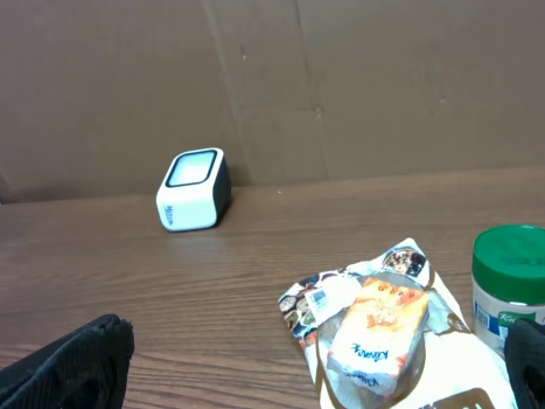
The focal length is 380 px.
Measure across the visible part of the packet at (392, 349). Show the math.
Physical span ≈ 12.4 cm
Opposite edges: (313, 380), (463, 322)
Span in pixels = √((463 − 313)² + (380 − 322)²) = 161 px
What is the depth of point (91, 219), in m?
0.680
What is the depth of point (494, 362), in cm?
25.9
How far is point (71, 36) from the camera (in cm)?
64.7
